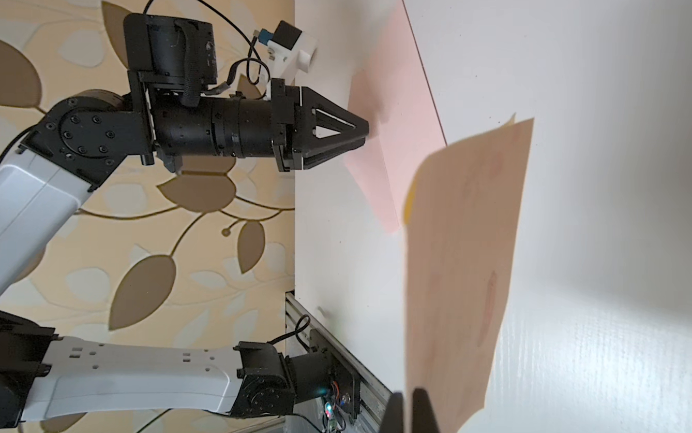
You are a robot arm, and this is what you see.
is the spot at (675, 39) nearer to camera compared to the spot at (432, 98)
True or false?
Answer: True.
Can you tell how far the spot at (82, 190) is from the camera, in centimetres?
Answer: 36.9 centimetres.
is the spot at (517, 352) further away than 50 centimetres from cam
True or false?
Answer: False.
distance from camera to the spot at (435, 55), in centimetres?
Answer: 30.2 centimetres.
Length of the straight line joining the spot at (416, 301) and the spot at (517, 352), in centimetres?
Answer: 18.8 centimetres.
